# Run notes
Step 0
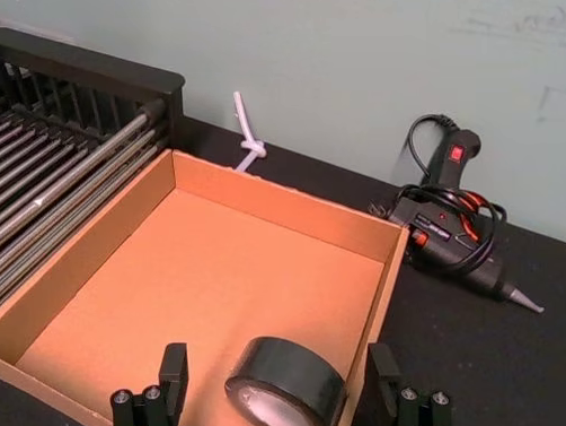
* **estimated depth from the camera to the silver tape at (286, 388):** 20.1cm
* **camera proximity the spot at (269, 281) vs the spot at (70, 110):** the spot at (269, 281)
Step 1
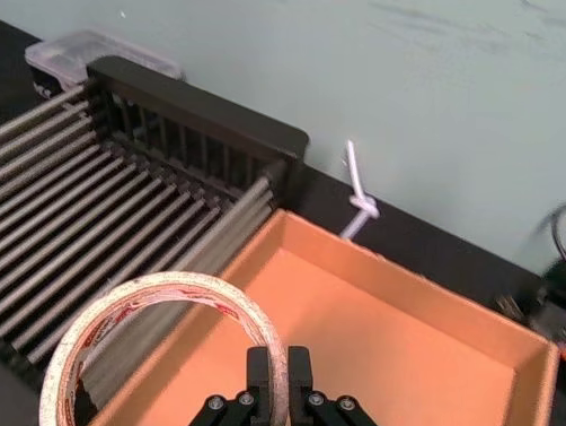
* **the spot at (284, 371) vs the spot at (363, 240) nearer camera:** the spot at (284, 371)
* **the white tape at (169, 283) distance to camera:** 18.8cm
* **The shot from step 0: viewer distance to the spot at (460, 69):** 34.6cm
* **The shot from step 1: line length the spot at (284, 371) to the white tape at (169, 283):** 6.1cm
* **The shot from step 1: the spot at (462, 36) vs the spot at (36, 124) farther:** the spot at (36, 124)
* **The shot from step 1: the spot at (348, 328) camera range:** 31.7cm
